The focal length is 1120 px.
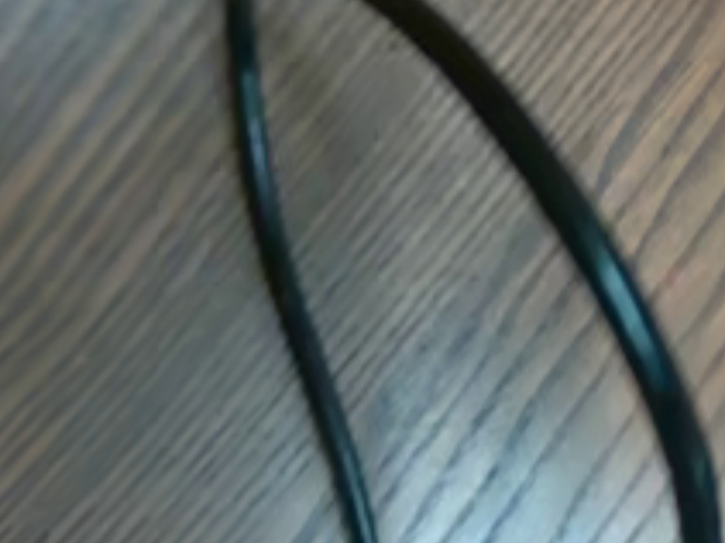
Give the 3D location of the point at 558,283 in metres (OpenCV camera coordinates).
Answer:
(0.039, 0.002, 0.218)

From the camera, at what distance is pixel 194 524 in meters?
0.21

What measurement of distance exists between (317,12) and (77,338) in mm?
68

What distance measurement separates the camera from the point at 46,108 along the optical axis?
0.19m

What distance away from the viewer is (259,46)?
19.6cm

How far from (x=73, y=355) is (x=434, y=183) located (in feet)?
0.22

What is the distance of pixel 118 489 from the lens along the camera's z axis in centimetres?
20.7

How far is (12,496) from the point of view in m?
0.20

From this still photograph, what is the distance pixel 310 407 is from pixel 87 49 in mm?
72

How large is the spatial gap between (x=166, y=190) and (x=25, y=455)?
0.05m

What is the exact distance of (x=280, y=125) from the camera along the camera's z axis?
0.20 m

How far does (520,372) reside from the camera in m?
0.22

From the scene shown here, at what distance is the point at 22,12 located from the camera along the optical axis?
187 mm

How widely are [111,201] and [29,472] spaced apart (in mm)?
48

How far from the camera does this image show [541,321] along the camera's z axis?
21.9 centimetres

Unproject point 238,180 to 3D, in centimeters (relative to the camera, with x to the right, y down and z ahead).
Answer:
(-2.0, -1.6, 20.0)

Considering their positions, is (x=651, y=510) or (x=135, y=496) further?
(x=651, y=510)

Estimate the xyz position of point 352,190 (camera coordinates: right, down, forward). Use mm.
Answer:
(-1, -15, 205)

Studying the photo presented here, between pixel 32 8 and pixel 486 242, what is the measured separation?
0.09 meters
